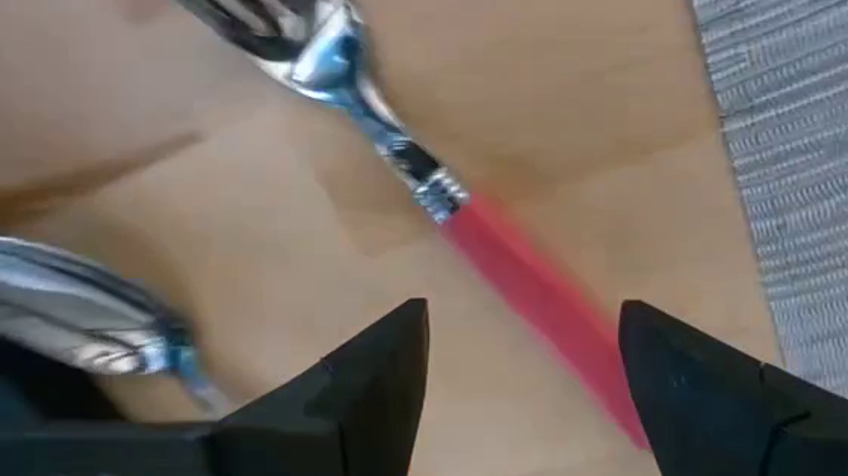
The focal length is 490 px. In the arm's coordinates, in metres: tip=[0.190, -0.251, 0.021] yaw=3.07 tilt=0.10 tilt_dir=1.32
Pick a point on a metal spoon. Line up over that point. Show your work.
Metal spoon: at (91, 319)
Where the gripper would land: (525, 253)
Gap right in the image ~ -0.138 m
Gap up in the image ~ -0.024 m
Image right, in the arm's axes = (cos(yaw), sin(yaw)) = (cos(3.07), sin(3.07)) = (-0.997, 0.072)
Image up, in the arm's axes = (-sin(yaw), cos(yaw)) = (-0.072, -0.997)
Move = gap right * image right + gap up * image up = -0.138 * (-0.997, 0.072) + (-0.024) * (-0.072, -0.997) = (0.139, 0.014) m
Target = tip + move = (0.190, -0.251) + (0.139, 0.014) = (0.329, -0.237) m
Length of the move = sqrt(0.139**2 + 0.014**2) = 0.140 m
Lined up before moving (within 0.02 m)? 0.140 >= 0.02, so no
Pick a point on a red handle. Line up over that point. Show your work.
Red handle: at (520, 290)
Where the gripper would land: (525, 253)
Gap right in the image ~ -0.001 m
Gap up in the image ~ -0.013 m
Image right, in the arm's axes = (cos(yaw), sin(yaw)) = (cos(3.07), sin(3.07)) = (-0.997, 0.072)
Image up, in the arm's axes = (-sin(yaw), cos(yaw)) = (-0.072, -0.997)
Move = gap right * image right + gap up * image up = -0.001 * (-0.997, 0.072) + (-0.013) * (-0.072, -0.997) = (0.002, 0.013) m
Target = tip + move = (0.190, -0.251) + (0.002, 0.013) = (0.192, -0.238) m
Length of the move = sqrt(0.002**2 + 0.013**2) = 0.013 m
Lined up before moving (within 0.02 m)? 0.013 < 0.02, so yes
